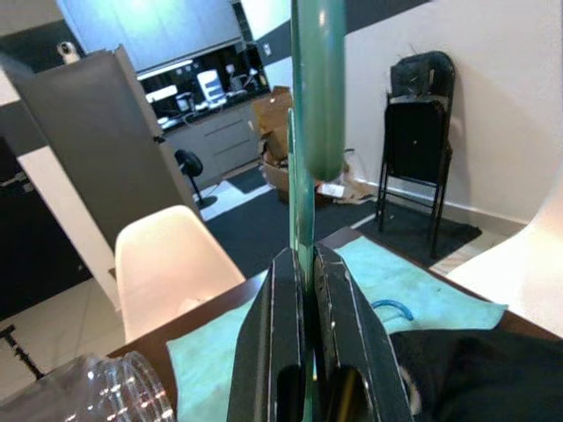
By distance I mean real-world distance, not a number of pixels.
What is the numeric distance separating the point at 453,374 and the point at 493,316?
0.543 feet

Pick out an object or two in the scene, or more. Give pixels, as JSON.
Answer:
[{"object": "hanger", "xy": [307, 115]}]

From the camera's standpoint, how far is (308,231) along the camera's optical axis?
0.086 metres

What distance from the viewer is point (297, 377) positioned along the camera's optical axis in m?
0.067

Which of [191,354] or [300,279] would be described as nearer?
[300,279]

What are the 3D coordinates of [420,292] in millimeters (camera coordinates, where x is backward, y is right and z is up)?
(-460, 170, -105)

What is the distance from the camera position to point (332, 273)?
0.272 feet

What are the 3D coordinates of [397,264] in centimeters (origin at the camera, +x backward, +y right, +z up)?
(-54.0, 16.6, -8.1)

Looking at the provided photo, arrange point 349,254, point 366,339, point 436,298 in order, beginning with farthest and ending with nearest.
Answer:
point 349,254 > point 436,298 > point 366,339

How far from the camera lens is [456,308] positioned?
0.415m

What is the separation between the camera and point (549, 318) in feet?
2.233

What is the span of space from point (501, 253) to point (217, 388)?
75.3 cm

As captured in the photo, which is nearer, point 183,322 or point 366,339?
point 366,339

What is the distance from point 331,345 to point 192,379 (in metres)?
0.436

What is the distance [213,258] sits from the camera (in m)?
1.037

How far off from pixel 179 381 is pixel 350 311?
448mm

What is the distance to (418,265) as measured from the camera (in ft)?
1.720

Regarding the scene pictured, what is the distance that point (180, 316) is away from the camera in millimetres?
597
